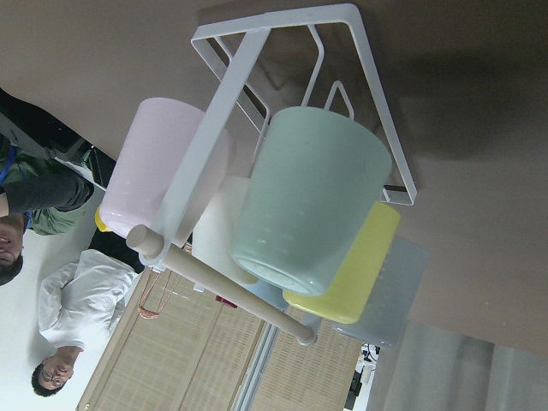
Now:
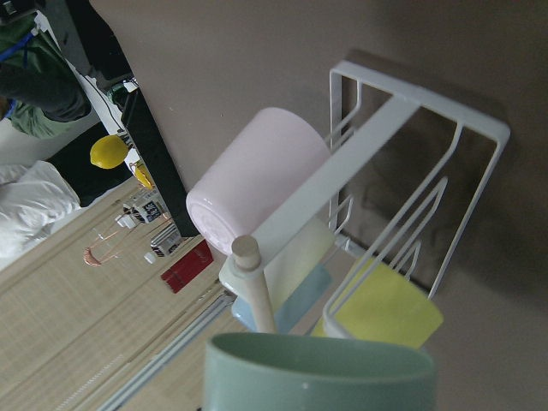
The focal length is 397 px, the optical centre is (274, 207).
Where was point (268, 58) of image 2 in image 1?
[151, 61]
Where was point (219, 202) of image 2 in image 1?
[124, 206]
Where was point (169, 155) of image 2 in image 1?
hidden
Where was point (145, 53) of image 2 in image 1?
[77, 114]
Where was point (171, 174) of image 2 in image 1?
hidden
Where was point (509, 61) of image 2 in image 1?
out of view
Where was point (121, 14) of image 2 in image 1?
[37, 93]
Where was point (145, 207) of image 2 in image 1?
hidden
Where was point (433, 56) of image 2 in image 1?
out of view
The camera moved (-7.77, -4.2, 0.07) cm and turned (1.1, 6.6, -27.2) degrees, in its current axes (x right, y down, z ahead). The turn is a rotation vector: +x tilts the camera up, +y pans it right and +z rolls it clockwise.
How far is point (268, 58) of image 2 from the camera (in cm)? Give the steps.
Same point in image 1: (151, 61)
Lens distortion: small
Corrected for the turn = (151, 61) rotated by (-1.1, -6.6, 27.2) degrees = (184, 13)
Disparity in x = 184 − 268 = -84 px
Pixels from centre = 184 − 274 = -90 px
Depth = (focal length × move right − pixels from centre × move ahead) ÷ disparity = (397 × (-7.77) − (-90) × 0.07) ÷ (-84) = (-3084.69 − (-6.3)) ÷ (-84) = -3078.39 ÷ (-84) = 36.6 cm
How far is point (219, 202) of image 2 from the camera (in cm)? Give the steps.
Same point in image 1: (124, 206)
Lens distortion: small
Corrected for the turn = (124, 206) rotated by (-1.1, -6.6, 27.2) degrees = (88, 131)
Disparity in x = 88 − 219 = -131 px
Pixels from centre = 88 − 274 = -186 px
Depth = (focal length × move right − pixels from centre × move ahead) ÷ disparity = (397 × (-7.77) − (-186) × 0.07) ÷ (-131) = (-3084.69 − (-13.02)) ÷ (-131) = -3071.67 ÷ (-131) = 23.4 cm
